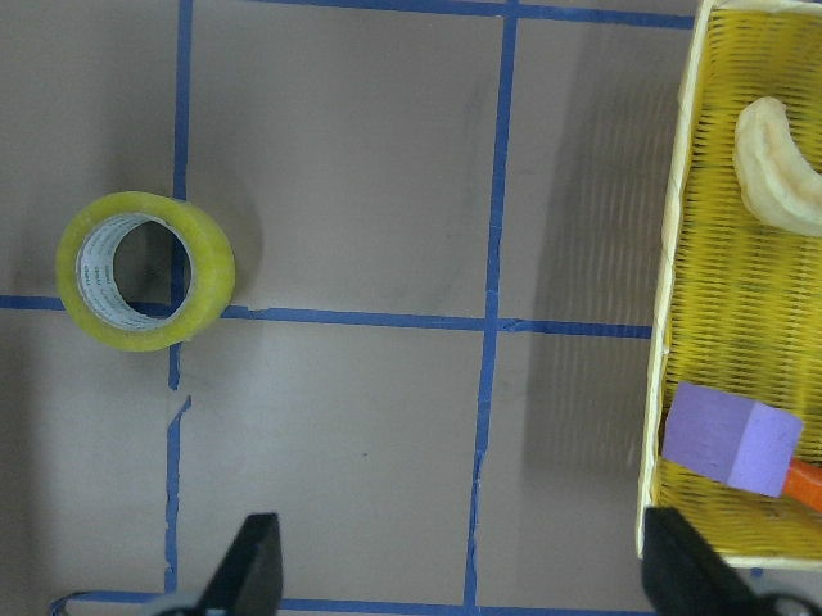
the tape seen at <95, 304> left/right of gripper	Left.
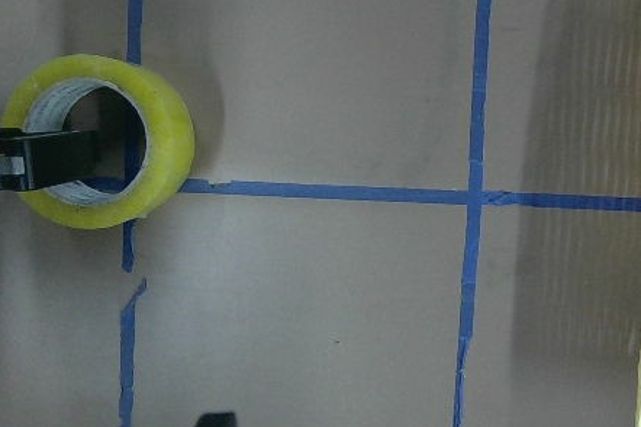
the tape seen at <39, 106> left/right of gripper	Left.
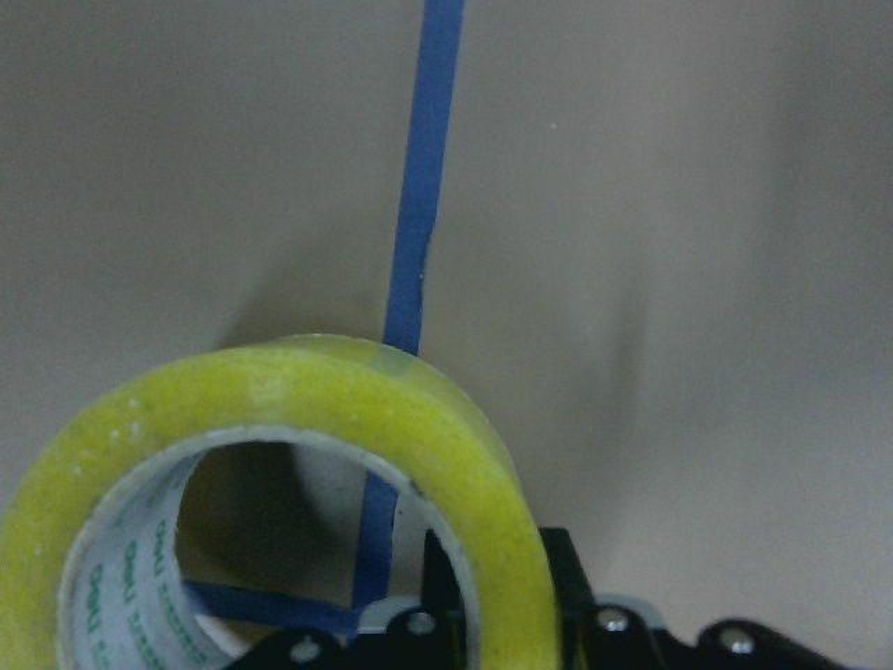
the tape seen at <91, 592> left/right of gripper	Left.
